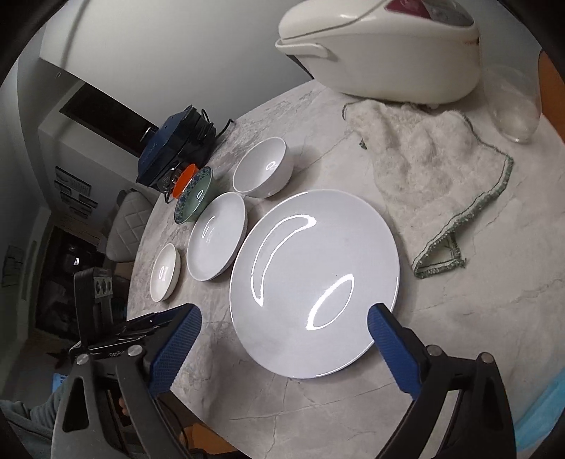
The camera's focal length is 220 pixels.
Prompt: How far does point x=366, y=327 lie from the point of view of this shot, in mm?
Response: Its depth is about 180mm.

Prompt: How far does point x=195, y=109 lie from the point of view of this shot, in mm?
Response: Its depth is about 511mm.

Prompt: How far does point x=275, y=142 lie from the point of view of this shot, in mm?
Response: Its depth is about 329mm.

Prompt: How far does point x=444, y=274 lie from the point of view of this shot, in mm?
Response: Its depth is about 163mm.

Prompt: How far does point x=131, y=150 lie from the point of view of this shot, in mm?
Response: Its depth is about 1818mm.

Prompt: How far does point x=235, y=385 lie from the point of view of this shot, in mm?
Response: Its depth is about 258mm.

